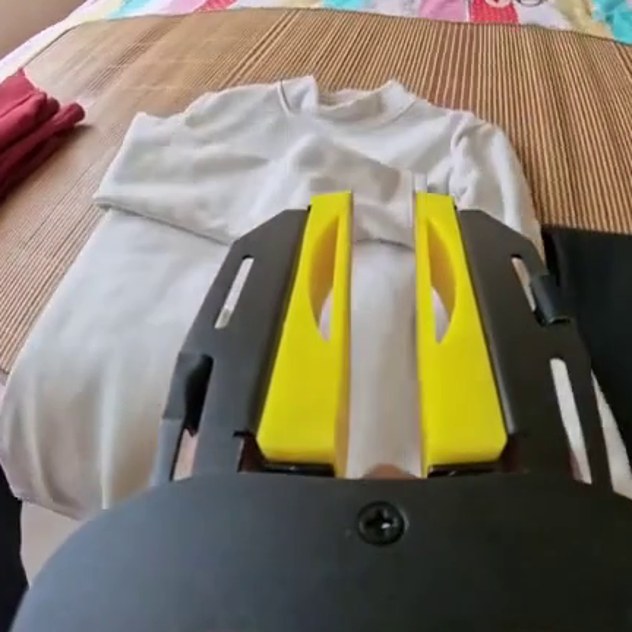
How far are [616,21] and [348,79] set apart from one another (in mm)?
722

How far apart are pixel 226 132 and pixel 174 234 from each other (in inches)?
7.27

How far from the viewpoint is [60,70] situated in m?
0.821

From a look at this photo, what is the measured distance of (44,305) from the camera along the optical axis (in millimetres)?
472

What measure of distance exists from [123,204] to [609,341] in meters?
0.578

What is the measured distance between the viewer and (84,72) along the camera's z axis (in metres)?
0.786

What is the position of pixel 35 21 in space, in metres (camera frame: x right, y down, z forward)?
(-1.335, -1.178, 1.298)

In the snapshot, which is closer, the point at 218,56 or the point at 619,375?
the point at 619,375

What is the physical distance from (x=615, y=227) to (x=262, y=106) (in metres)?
0.523

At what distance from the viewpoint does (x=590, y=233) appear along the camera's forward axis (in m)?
0.347

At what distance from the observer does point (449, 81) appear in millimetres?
577

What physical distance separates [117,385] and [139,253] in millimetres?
167

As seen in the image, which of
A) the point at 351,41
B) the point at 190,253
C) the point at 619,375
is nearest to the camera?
the point at 619,375

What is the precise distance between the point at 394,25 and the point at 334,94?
303mm

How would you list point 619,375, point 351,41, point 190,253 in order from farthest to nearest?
point 351,41
point 190,253
point 619,375

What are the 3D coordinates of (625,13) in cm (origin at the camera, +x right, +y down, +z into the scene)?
(77.7, -72.1, 63.7)

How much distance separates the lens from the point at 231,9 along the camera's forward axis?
829 millimetres

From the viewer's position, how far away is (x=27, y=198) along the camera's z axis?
1.937 feet

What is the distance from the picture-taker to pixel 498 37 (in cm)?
62.8

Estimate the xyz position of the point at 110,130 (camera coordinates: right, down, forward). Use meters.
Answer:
(-0.382, -0.305, 0.645)

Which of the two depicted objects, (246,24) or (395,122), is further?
(246,24)

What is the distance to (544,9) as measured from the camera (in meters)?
0.669

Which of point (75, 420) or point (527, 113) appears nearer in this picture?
point (75, 420)
